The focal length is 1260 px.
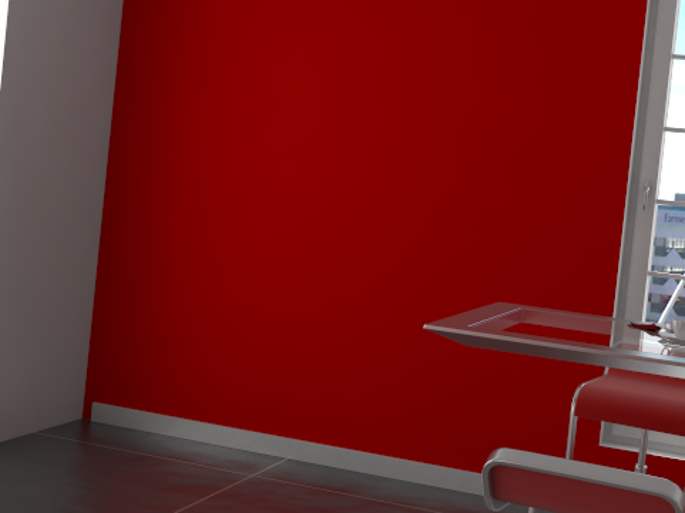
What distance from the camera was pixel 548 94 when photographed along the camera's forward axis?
5379 mm

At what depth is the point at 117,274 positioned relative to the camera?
20.2 feet

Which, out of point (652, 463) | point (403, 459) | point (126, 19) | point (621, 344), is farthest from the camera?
point (126, 19)

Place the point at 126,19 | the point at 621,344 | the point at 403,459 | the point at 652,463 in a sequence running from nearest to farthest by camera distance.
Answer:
the point at 621,344, the point at 652,463, the point at 403,459, the point at 126,19

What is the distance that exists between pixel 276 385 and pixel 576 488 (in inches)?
137

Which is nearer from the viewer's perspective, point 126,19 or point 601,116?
point 601,116

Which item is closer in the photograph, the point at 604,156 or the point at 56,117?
the point at 604,156

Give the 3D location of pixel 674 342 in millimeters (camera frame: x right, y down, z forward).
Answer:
(878, 227, 3338)

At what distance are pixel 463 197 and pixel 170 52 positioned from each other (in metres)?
1.61

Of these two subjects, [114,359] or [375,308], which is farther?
[114,359]

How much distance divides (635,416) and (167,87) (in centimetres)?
299

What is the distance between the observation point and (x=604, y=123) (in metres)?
5.30

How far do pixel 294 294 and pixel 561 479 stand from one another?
341 centimetres

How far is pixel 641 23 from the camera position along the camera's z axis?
5.23 meters

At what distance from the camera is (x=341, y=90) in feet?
18.7

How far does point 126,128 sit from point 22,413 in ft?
4.67

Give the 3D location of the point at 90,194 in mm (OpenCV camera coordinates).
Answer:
(-1202, -297, 6047)

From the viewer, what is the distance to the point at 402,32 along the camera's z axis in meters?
5.60

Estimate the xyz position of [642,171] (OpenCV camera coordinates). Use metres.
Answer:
(1.28, -0.36, 5.36)

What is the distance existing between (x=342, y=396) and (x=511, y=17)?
1.86 m

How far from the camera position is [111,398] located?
618 centimetres

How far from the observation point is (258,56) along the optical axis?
5.85 metres

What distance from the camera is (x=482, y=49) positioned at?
5.47m
